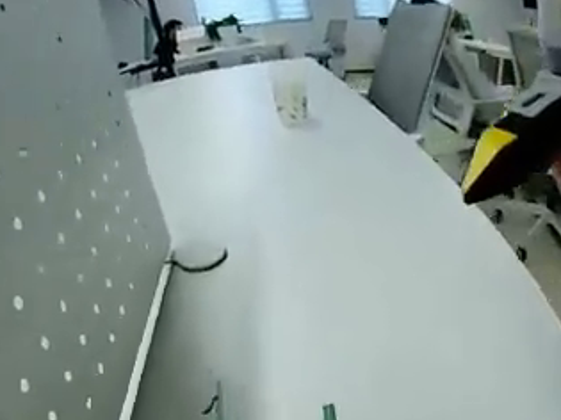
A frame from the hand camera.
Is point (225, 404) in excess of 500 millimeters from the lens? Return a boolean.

false

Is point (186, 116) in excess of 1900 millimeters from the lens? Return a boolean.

false

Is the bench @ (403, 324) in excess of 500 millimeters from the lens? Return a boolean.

false

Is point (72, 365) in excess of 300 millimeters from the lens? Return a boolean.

false

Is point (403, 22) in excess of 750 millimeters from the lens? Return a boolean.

true

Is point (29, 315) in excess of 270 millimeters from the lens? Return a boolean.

false

